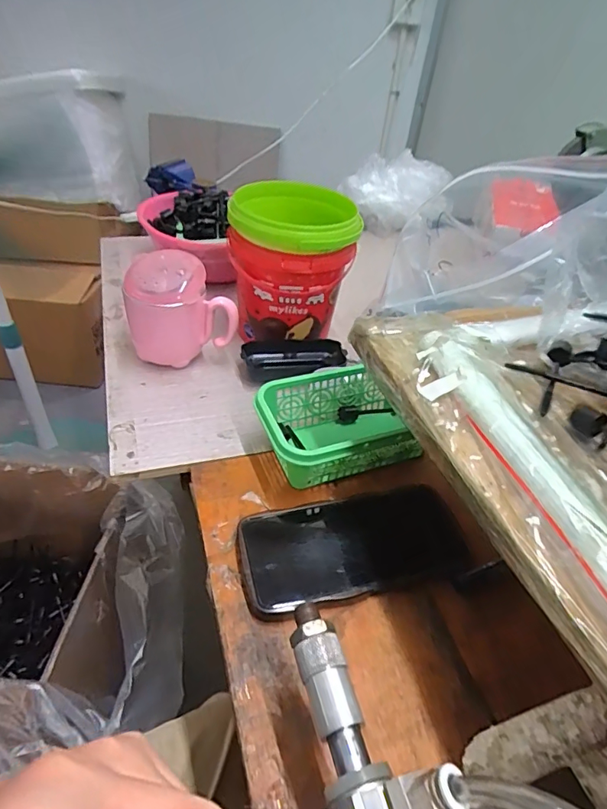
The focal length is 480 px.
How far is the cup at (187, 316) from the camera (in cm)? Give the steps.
Opposite edges: (180, 250), (180, 368)
Physical span across the line of sight ≈ 12.2 cm
Apparent span = 368 − 250 = 118 px
Depth = focal length × physical span / apparent span = 480 × 12.2 / 118 = 49.6 cm
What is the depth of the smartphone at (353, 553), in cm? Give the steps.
Opposite edges: (241, 574), (454, 519)
Physical span across the line of sight ≈ 16.6 cm
Apparent span = √((454 − 241)² + (574 − 519)²) = 220 px
Depth = focal length × physical span / apparent span = 480 × 16.6 / 220 = 36.2 cm
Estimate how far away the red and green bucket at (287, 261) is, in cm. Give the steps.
Opposite edges: (295, 182), (295, 340)
Physical span across the line of sight ≈ 17.5 cm
Apparent span = 340 − 182 = 158 px
Depth = focal length × physical span / apparent span = 480 × 17.5 / 158 = 53.2 cm
